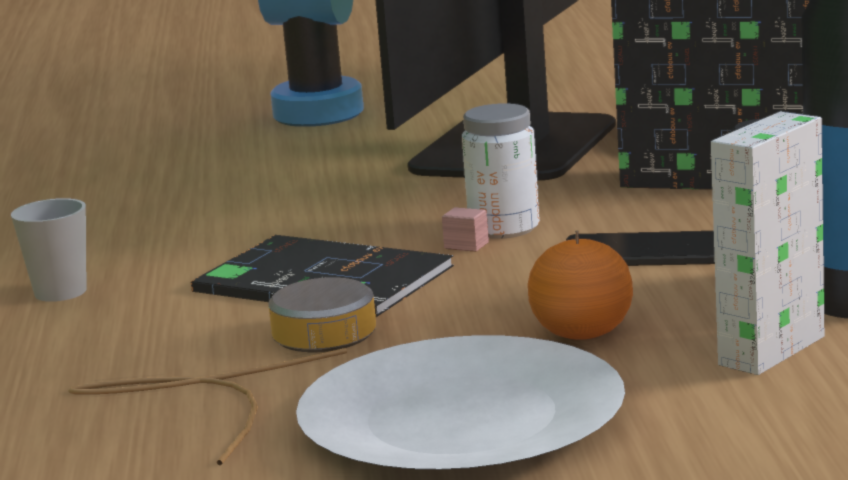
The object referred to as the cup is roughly 0.09 metres long.
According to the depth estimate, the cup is 1.67 metres from the camera.
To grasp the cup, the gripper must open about 0.05 metres.
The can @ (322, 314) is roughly 0.08 metres across.
